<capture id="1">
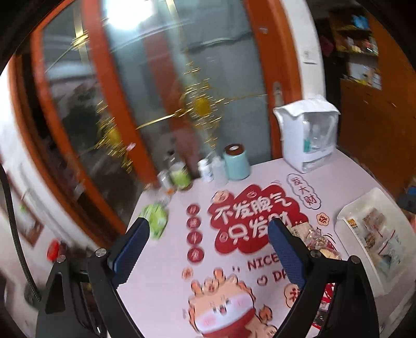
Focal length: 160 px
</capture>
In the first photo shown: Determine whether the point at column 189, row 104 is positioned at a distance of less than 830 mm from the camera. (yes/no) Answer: Yes
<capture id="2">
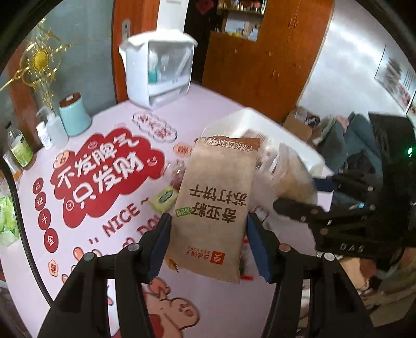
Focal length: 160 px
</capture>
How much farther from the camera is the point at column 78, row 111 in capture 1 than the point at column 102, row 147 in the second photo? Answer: 156 mm
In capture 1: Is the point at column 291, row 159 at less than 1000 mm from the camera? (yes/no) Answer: Yes
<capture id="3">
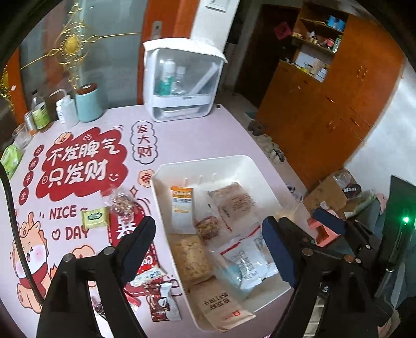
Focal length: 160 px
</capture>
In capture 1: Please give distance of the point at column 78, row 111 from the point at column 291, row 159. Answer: 1045 mm
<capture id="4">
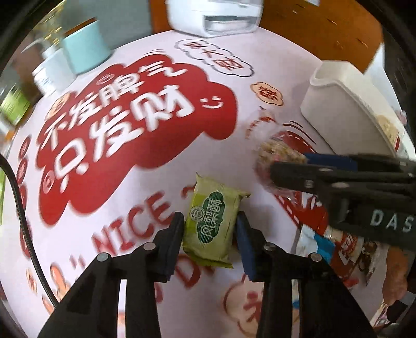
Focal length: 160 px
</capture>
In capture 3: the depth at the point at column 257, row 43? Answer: 2084 mm
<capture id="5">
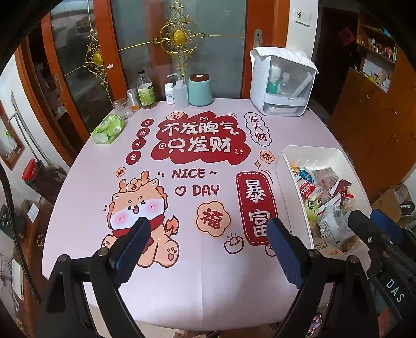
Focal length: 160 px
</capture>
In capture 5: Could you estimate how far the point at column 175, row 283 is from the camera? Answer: 276 mm
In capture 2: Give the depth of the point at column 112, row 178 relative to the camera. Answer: 350 mm
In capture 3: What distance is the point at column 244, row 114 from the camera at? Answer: 2371 mm
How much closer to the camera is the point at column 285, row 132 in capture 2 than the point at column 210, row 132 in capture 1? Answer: 241 mm
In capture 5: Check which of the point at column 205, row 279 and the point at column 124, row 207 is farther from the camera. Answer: The point at column 124, row 207
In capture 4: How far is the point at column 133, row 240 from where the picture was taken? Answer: 124 mm
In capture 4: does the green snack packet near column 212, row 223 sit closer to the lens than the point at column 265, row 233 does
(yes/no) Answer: Yes
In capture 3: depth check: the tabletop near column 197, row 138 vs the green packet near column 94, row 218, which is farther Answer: The tabletop
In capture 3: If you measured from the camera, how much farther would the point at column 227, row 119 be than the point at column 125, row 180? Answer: 296 mm
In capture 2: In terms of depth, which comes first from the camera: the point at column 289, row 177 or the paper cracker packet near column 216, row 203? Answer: The paper cracker packet near column 216, row 203
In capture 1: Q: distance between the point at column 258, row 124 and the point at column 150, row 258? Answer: 714 mm
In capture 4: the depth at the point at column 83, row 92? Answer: 206 mm
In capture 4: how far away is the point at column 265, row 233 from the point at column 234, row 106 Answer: 153 mm
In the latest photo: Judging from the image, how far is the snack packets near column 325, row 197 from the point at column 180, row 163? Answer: 420 mm
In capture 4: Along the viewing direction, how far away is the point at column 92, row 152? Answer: 156 mm
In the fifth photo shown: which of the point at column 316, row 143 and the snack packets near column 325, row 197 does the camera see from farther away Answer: The point at column 316, row 143
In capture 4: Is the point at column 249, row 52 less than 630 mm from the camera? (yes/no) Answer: Yes
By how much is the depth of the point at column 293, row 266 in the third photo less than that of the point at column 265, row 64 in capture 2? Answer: 1366 mm
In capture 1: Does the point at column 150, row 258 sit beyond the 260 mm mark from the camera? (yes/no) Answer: Yes
